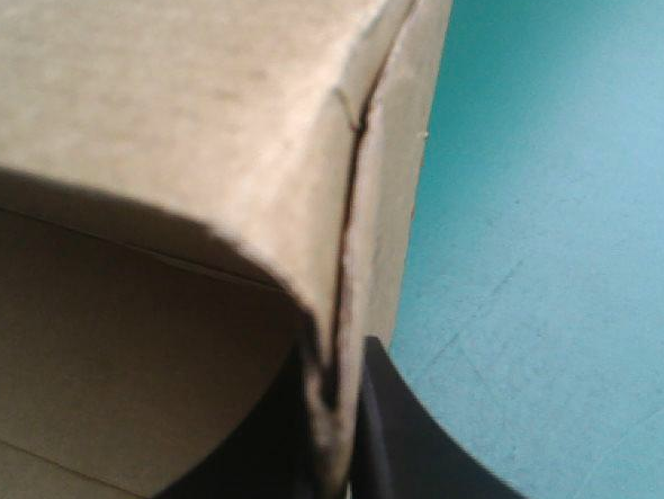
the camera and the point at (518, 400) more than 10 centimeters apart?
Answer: Yep
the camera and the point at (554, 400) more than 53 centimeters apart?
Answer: Nope
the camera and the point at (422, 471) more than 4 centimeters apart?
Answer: Yep
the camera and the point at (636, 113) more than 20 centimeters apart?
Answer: Yep
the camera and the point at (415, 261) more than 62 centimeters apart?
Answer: Nope
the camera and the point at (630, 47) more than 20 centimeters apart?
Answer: Yep
